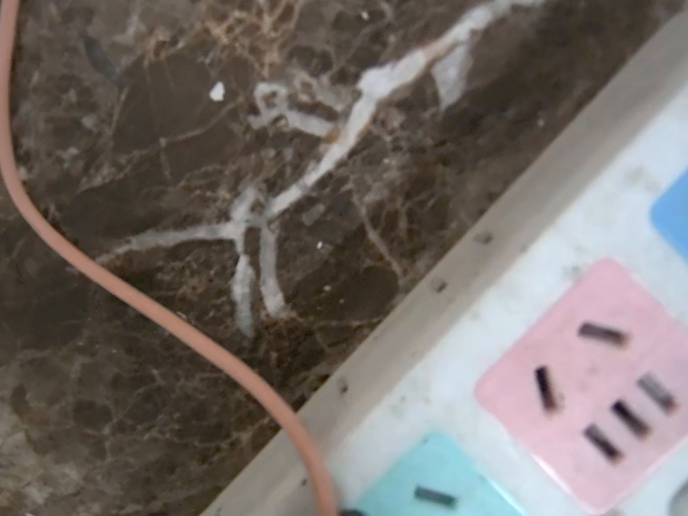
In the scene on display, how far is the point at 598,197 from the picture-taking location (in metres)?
0.097

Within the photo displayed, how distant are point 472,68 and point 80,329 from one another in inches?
4.50

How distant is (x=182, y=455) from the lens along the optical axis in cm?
12.7

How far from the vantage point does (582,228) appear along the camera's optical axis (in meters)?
0.097

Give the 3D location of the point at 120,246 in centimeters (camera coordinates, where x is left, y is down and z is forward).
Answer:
(5.8, -0.3, 12.0)

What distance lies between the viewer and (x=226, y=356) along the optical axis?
12.4 centimetres

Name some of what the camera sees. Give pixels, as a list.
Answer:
- pink cable [3, 119]

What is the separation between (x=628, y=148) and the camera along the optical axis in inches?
3.80

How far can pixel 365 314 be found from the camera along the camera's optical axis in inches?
4.99

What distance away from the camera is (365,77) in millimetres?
121

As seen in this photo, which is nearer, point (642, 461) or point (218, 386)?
point (642, 461)

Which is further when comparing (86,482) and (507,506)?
(86,482)

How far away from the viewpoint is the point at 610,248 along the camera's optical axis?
0.098m

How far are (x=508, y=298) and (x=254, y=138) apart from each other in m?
0.066

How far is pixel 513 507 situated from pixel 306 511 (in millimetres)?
39

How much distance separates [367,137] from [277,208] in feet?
0.087

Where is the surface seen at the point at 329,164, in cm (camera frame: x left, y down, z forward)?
(0.5, -2.1, 12.3)

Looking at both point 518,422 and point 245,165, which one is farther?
point 245,165
